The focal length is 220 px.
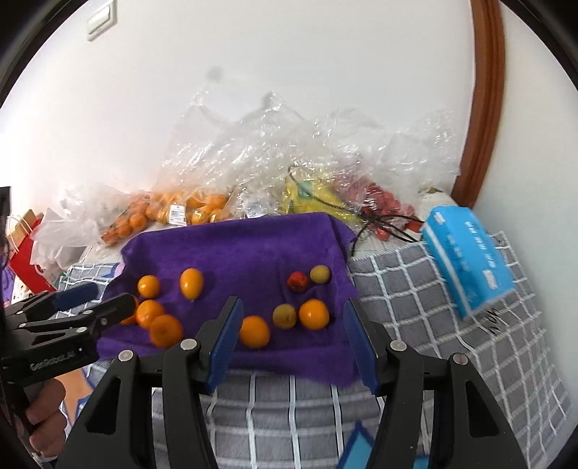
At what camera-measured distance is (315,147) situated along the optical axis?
0.989 ft

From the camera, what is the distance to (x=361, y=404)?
0.167 m

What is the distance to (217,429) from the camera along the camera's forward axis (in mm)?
163

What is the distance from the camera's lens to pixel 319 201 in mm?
343

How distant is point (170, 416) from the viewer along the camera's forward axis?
0.131 feet

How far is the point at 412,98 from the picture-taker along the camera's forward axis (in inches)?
12.54

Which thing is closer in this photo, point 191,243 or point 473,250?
point 473,250

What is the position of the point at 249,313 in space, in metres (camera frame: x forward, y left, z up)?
(0.260, 0.053, -0.083)

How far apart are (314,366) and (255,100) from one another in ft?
1.348

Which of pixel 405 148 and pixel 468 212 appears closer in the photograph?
pixel 468 212

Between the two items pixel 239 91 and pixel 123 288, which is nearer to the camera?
pixel 123 288

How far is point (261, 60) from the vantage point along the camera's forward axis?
277 millimetres

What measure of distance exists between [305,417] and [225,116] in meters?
0.459

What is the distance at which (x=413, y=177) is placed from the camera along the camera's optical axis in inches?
14.40

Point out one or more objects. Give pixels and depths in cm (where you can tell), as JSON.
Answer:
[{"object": "blue tissue pack", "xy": [466, 249], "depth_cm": 22.0}, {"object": "small red fruit", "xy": [297, 281], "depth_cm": 26.9}, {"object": "purple towel", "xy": [246, 245], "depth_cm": 33.7}, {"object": "oval orange", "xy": [192, 283], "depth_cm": 26.8}, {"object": "red paper bag", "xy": [25, 253]}, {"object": "grey checked cloth", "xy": [415, 289], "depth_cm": 25.9}]

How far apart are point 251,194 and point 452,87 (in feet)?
1.571

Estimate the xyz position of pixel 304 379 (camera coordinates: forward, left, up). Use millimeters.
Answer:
(203, -12, -140)

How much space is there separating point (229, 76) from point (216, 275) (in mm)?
337
